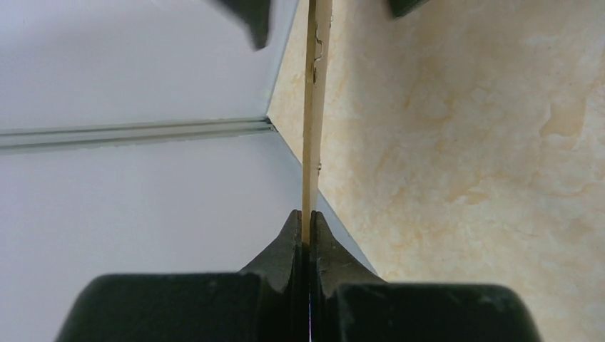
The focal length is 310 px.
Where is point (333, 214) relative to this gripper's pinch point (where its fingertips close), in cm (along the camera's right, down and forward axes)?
(4.7, 5.8, 40.8)

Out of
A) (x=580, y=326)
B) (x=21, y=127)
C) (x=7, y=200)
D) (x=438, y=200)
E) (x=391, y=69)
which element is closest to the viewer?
(x=580, y=326)

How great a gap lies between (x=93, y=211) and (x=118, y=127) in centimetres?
19.2

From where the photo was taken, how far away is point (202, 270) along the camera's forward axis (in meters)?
0.469

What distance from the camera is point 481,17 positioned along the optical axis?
12.27 inches

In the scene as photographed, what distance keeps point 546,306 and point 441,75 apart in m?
0.263

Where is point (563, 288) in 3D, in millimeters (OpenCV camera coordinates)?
(241, 110, 287)

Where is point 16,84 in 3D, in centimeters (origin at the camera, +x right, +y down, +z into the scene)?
(-45.0, -13.4, 47.1)

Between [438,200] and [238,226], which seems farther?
[238,226]

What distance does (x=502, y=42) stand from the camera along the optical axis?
30.0 cm

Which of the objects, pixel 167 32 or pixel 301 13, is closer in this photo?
pixel 167 32

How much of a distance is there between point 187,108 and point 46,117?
0.773ft

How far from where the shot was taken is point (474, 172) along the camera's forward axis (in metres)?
0.341

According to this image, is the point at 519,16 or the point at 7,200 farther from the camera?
the point at 7,200

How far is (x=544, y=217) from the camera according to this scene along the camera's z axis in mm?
291

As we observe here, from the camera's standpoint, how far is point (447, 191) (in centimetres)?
37.2

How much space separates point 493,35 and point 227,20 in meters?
0.439

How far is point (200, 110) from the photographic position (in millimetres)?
662

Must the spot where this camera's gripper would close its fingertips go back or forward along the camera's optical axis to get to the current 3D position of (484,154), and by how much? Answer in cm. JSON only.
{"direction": "forward", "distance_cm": 18.0}

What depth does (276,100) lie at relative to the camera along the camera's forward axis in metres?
0.681

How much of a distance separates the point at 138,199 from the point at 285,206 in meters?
0.261

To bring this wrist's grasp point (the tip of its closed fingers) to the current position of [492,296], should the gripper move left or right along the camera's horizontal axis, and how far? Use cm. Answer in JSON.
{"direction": "right", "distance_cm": 1.9}

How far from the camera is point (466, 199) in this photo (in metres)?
0.354

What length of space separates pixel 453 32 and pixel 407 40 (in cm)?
6.1

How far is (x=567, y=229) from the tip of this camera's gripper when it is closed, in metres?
0.272

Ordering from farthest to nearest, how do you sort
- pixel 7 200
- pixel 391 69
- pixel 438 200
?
pixel 7 200, pixel 391 69, pixel 438 200

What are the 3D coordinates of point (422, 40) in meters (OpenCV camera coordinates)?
(0.139, -0.157, 0.369)
